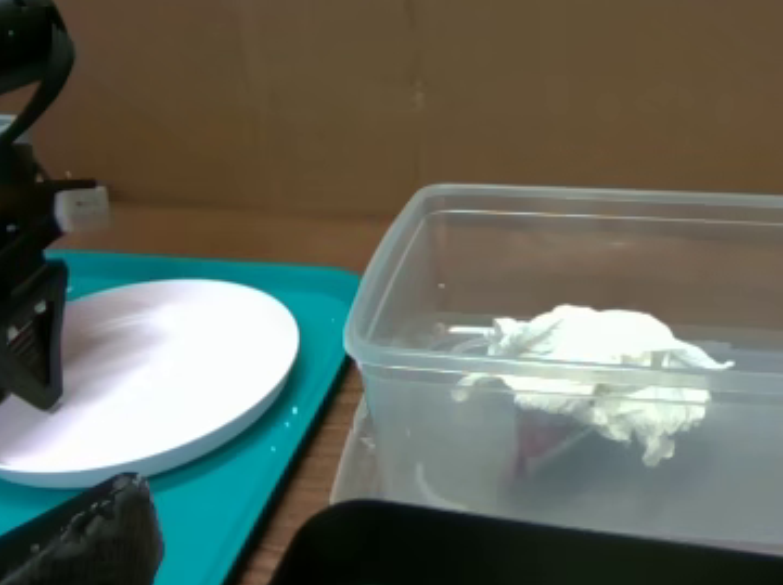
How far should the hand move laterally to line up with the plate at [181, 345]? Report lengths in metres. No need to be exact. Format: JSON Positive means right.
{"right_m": -0.20}
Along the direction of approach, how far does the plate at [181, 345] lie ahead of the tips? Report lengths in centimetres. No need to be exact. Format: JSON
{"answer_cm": 30}
